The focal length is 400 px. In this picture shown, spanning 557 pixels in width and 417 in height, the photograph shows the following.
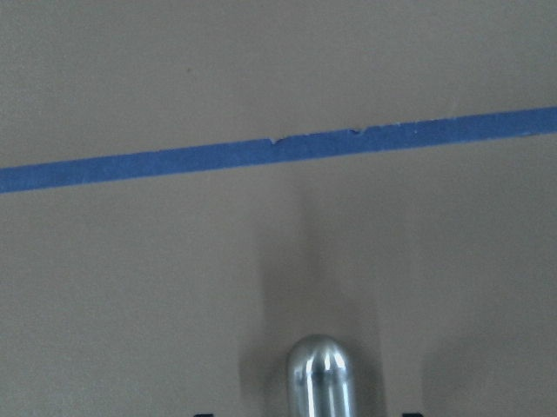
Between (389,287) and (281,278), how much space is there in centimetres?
4.2

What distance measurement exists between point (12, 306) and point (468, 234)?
184 millimetres

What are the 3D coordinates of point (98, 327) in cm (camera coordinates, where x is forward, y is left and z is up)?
(16.3, 7.3, -4.7)

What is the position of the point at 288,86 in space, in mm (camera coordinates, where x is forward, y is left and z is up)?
(155, -4, 48)

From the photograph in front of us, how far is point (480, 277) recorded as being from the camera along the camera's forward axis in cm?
15.7

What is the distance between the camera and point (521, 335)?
0.159 metres

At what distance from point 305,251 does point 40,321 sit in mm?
111

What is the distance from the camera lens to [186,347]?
163mm

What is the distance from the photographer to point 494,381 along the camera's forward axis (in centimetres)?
16.0

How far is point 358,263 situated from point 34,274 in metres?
0.130

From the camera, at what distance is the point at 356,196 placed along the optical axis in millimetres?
157

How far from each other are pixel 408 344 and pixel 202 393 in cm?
8.5

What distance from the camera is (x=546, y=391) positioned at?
16.0 centimetres

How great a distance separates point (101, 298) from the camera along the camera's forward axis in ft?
0.533

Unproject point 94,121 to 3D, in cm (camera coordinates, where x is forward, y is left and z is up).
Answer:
(15.8, 7.2, 3.5)

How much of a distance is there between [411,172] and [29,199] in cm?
15.1

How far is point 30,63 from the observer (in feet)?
0.515

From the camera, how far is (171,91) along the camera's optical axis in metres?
0.156
